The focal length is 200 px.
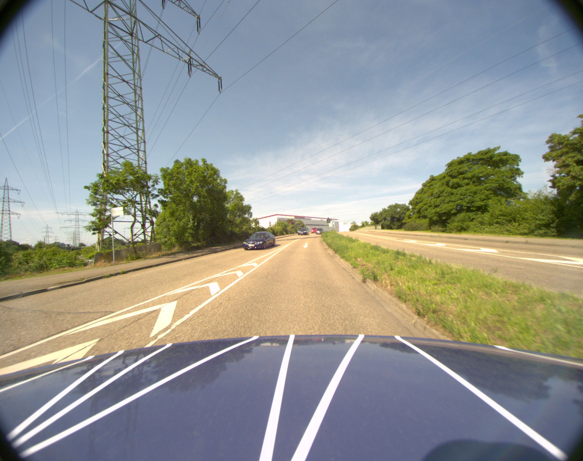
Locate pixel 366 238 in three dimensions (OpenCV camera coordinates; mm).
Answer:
(7458, 521, 20821)

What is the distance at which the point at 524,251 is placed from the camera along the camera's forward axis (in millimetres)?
9604

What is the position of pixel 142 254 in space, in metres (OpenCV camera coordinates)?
(-10.18, 1.49, 13.92)

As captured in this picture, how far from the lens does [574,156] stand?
11695mm

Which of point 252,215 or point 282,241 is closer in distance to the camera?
point 282,241

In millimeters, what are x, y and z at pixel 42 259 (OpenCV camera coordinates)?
(-21697, 2337, 17782)

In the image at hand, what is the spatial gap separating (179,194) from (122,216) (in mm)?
6791

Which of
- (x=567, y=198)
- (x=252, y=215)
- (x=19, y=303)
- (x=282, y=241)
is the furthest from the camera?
(x=252, y=215)

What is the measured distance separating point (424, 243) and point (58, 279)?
19941 millimetres

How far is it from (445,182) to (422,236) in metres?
12.9

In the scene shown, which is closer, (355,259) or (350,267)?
(350,267)

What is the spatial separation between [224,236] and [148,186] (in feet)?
32.1

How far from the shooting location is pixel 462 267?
667 cm

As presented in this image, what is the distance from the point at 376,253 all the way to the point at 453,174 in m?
27.9

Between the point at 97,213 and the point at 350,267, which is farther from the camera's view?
the point at 97,213

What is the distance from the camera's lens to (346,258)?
9.04 metres

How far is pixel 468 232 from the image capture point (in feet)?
66.4

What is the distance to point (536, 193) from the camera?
59.2 ft

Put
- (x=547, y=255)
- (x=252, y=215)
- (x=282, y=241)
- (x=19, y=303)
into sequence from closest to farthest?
(x=19, y=303) → (x=547, y=255) → (x=282, y=241) → (x=252, y=215)

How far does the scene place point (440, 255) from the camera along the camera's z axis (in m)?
9.25

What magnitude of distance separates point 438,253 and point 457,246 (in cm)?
358

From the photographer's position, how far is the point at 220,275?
320 inches

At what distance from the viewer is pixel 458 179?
997 inches
